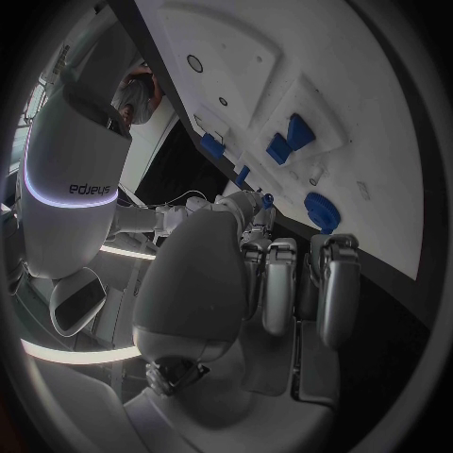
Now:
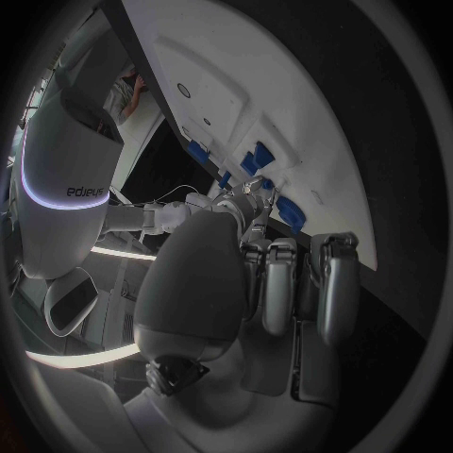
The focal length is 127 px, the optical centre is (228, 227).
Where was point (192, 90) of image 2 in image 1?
[205, 59]
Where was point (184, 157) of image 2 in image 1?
[198, 158]
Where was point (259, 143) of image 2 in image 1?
[295, 116]
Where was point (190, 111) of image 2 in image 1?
[202, 92]
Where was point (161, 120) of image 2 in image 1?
[175, 121]
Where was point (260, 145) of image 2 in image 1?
[297, 119]
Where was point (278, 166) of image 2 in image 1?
[318, 149]
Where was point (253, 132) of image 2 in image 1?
[287, 102]
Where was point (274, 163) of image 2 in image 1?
[312, 145]
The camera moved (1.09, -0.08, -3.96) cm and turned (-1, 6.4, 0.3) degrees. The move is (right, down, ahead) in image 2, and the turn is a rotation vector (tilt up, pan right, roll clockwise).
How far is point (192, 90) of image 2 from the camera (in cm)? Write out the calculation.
Same point in image 1: (205, 59)
Lens distortion: too large to triangulate
Depth ~ 11.3 cm
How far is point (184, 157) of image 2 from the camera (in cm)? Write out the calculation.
Same point in image 1: (198, 158)
Lens distortion: too large to triangulate
Depth ~ 140.4 cm
